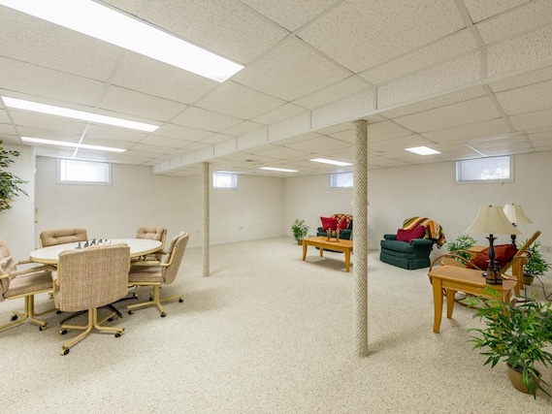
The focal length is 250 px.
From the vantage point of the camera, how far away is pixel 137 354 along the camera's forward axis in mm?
2256

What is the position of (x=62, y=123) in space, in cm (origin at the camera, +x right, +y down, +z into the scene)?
(-270, -105, 305)

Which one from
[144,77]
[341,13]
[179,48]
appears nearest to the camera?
[341,13]

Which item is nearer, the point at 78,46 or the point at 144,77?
the point at 78,46

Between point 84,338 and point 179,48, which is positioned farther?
point 84,338

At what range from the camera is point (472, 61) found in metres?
1.77

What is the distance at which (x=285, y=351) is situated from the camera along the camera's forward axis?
7.80ft

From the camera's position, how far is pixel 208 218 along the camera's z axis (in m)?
4.77

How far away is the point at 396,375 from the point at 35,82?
3.82 metres

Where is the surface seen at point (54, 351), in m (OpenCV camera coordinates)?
(-2.06, 1.35, 2.25)

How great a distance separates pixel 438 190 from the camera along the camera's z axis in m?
6.11

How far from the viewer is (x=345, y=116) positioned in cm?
249

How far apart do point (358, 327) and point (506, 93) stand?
7.53 ft

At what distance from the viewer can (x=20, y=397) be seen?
67.4 inches

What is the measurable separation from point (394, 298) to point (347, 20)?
3.53 metres

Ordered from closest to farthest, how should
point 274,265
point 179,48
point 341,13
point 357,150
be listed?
point 341,13
point 179,48
point 357,150
point 274,265

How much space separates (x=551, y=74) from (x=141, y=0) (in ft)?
8.49

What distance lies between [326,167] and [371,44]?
202 inches

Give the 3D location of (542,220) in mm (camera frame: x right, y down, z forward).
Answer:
(4882, 250, 4904)

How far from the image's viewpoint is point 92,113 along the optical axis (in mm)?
2763

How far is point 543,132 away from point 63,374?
5.78 m

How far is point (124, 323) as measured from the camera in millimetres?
2823

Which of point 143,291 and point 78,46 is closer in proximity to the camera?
point 78,46
